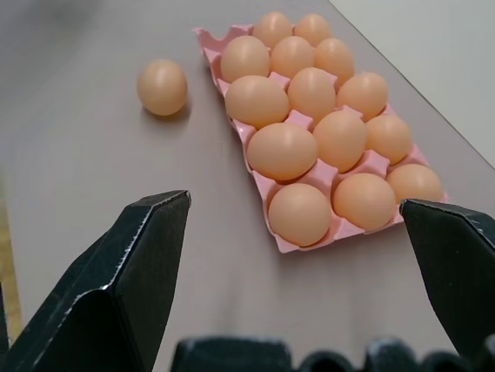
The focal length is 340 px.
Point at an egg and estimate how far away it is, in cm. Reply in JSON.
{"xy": [163, 86], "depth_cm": 26.0}
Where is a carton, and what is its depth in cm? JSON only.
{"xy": [276, 235], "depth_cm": 20.5}
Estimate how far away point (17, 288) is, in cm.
18.3
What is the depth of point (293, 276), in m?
0.22
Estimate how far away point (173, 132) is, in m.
0.27
